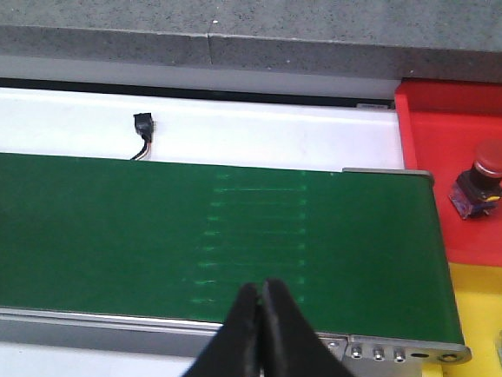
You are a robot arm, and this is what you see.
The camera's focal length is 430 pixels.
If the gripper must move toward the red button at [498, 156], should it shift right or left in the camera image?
right

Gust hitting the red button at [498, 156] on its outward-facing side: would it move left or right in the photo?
left

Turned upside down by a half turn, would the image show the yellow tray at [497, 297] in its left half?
yes

